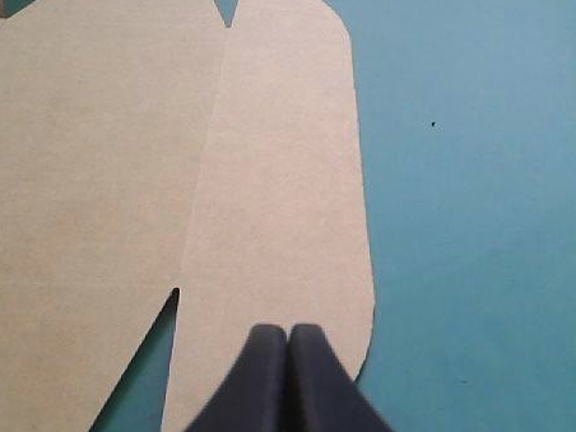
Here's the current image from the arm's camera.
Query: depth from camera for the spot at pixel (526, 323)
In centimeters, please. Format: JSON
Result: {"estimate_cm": 32.3}
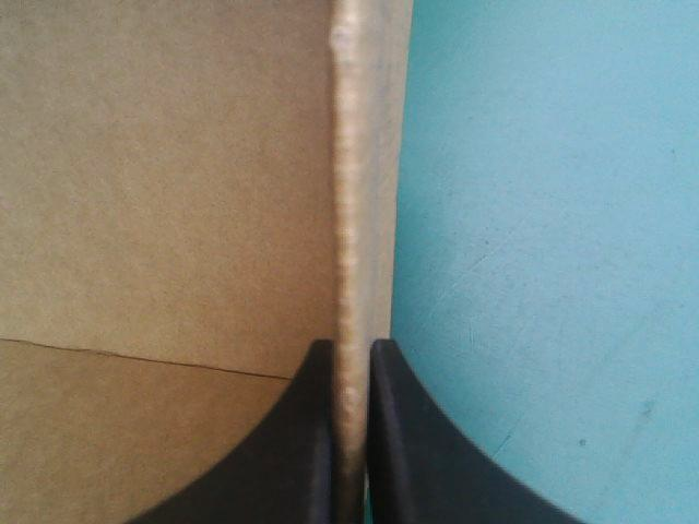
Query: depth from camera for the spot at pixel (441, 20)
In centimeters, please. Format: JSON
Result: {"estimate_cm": 34.6}
